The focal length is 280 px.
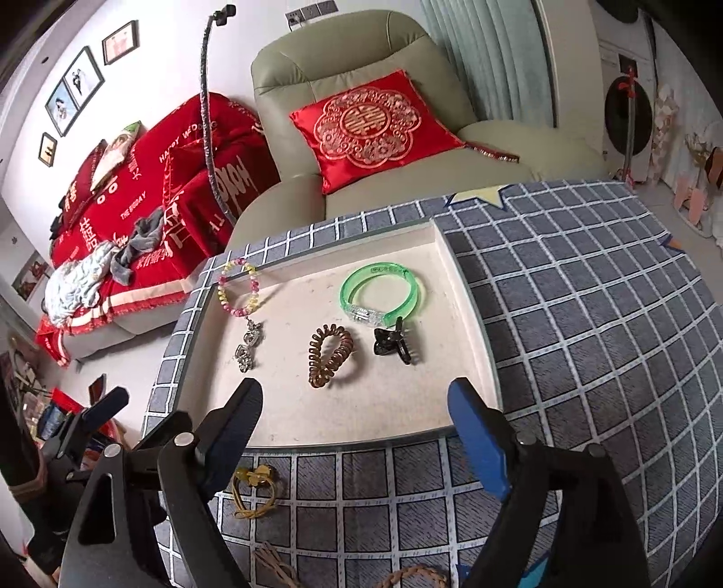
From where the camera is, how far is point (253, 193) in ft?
3.44

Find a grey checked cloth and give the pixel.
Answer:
(588, 339)

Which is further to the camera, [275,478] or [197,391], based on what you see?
[197,391]

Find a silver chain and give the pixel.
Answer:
(247, 346)

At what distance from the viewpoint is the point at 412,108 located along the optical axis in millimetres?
650

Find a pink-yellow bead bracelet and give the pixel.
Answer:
(238, 287)

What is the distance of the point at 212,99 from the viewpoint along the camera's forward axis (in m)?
0.98

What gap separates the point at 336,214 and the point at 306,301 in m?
0.40

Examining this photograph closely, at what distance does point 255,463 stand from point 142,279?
1.09 metres

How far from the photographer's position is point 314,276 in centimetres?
32.6

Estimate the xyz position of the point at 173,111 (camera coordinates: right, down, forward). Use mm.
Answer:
(-968, -1060, 967)

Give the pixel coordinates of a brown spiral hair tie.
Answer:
(329, 355)

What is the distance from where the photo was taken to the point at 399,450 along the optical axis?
0.18m

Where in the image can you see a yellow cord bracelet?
(254, 491)

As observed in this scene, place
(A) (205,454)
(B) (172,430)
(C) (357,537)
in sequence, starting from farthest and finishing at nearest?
1. (C) (357,537)
2. (B) (172,430)
3. (A) (205,454)

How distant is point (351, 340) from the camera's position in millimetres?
242

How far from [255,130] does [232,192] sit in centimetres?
50.0

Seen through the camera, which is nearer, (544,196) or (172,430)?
(172,430)

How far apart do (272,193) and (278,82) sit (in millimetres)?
522

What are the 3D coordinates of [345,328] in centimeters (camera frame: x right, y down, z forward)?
(-0.8, 1.8, 26.3)

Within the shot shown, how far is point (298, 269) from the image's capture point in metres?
0.33

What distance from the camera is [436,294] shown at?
0.839ft

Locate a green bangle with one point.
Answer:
(382, 294)
